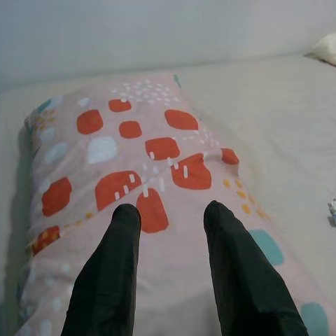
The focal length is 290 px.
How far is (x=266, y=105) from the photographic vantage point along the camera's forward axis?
2.755 feet

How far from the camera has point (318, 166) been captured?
66.4 cm

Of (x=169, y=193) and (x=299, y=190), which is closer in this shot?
(x=169, y=193)

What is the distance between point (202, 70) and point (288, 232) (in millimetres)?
609

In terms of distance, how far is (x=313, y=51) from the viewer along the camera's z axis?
1173 mm

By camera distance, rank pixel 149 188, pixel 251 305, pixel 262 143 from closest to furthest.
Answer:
pixel 251 305
pixel 149 188
pixel 262 143

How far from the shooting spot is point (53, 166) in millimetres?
417

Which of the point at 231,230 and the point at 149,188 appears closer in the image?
the point at 231,230

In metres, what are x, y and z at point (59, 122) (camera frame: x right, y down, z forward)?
(-0.189, -0.078, 0.483)

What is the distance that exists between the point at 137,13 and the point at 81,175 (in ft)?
2.124

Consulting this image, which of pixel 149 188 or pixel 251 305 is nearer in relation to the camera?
pixel 251 305

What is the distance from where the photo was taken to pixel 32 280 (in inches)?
11.84

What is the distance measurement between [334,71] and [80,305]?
118.7 cm

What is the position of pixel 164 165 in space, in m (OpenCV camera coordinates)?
(-0.006, -0.003, 0.398)

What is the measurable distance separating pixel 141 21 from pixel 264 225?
0.728 meters

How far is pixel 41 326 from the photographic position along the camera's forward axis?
0.909 feet

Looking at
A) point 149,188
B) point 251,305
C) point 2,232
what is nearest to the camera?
point 251,305

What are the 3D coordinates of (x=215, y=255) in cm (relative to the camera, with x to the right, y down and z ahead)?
(1.4, 2.6, 8.7)

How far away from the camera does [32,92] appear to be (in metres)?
0.768

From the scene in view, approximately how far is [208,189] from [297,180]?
31.9 cm

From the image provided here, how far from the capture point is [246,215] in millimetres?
386

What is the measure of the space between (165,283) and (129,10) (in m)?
0.787

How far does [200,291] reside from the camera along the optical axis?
1.037 feet
